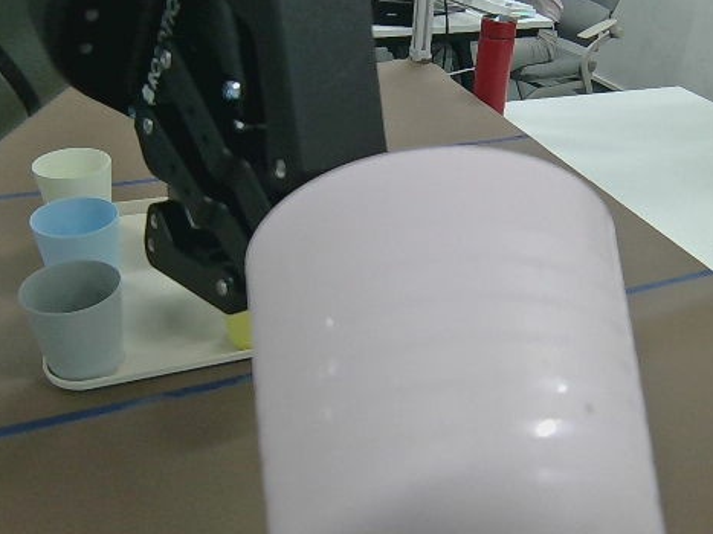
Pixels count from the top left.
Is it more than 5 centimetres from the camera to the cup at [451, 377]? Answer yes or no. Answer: Yes.
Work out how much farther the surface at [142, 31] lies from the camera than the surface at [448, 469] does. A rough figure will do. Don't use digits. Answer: Ten centimetres.
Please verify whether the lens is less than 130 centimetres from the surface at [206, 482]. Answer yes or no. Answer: Yes.
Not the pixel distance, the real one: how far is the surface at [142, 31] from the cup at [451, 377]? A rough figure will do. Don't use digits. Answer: Sixteen centimetres.
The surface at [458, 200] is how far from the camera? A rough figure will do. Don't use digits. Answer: Thirteen centimetres.
